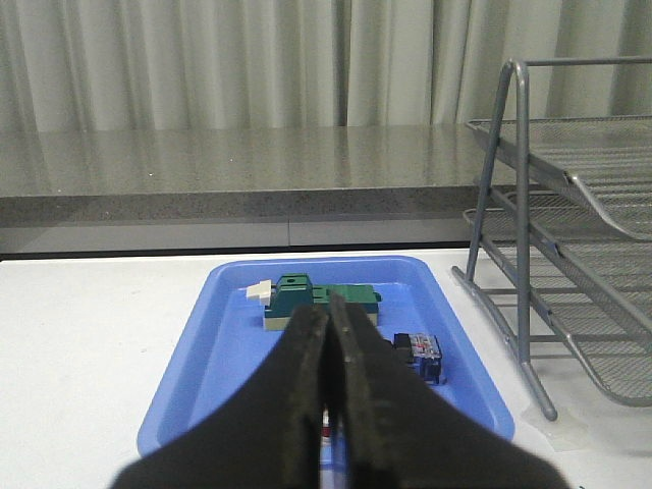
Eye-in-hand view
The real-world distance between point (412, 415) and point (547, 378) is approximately 16.9 inches.
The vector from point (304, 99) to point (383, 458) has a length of 48.8 inches.
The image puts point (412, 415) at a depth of 2.8 inches.
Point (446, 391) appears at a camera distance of 16.7 inches.
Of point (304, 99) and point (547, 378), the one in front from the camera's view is point (547, 378).
